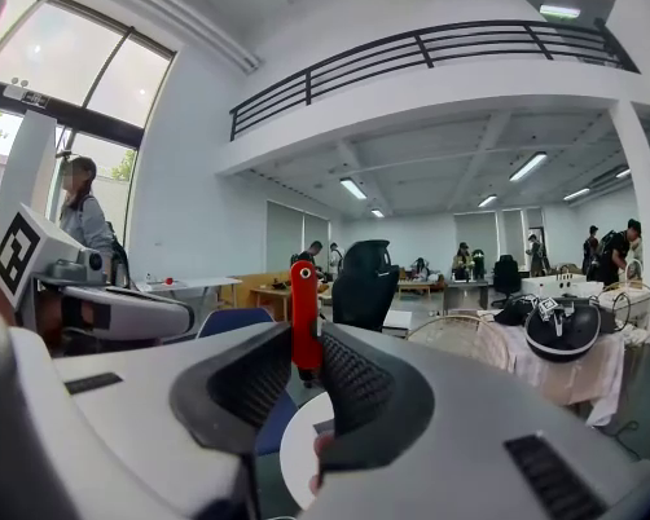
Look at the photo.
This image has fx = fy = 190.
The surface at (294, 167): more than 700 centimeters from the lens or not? No.
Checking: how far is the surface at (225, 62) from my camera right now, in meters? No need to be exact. 2.35
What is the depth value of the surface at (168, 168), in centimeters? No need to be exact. 198
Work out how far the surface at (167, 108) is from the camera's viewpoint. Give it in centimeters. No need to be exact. 175
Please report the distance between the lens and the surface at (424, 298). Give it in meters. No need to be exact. 5.35
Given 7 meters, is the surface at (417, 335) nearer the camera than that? Yes.
